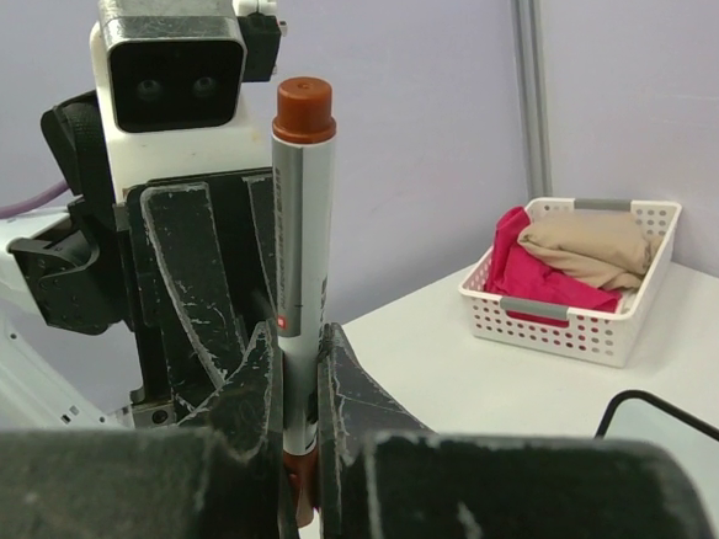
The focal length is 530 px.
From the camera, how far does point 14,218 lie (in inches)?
13.12

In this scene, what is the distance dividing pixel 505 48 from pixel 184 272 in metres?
0.841

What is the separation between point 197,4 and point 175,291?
0.091 m

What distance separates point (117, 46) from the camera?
148 mm

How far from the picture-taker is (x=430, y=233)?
93.5 cm

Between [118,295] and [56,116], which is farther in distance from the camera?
[118,295]

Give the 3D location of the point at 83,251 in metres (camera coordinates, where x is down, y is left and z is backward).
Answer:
(-0.010, 0.153, -0.282)

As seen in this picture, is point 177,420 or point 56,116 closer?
point 177,420

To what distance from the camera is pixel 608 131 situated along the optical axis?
82.8 cm

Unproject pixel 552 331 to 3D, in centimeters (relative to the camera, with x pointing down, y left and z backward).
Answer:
(7.6, -23.2, -67.0)

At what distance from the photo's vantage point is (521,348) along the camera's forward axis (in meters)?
0.716

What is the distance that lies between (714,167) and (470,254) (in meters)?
0.385

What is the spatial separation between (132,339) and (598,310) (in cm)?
63.0

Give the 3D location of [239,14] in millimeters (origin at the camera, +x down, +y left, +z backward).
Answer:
(-83, 39, -170)

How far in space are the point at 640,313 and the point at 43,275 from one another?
622mm

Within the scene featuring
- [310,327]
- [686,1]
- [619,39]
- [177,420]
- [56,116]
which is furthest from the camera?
[619,39]

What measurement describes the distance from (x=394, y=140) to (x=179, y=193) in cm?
70.6

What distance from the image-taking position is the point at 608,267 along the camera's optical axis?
69.0cm

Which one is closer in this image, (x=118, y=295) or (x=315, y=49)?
(x=118, y=295)

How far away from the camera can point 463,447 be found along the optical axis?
0.035m

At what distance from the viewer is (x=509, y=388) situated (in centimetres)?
65.9

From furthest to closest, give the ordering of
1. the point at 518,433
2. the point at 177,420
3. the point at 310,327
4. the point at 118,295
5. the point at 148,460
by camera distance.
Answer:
the point at 518,433, the point at 118,295, the point at 177,420, the point at 310,327, the point at 148,460

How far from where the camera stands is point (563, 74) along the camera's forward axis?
854mm
